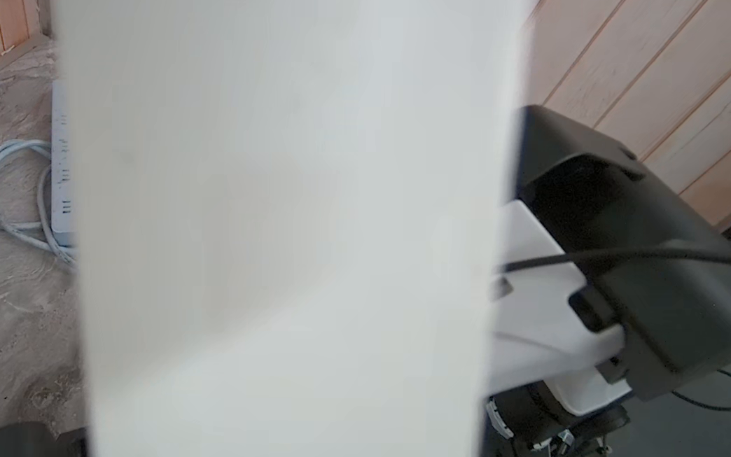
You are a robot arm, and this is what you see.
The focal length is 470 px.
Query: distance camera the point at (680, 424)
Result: That's 25.8 inches.
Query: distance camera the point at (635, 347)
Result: That's 7.6 inches.
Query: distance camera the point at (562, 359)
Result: That's 7.5 inches.
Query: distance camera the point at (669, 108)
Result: That's 26.2 inches.
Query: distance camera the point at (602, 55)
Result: That's 24.8 inches.
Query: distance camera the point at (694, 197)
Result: That's 29.3 inches.
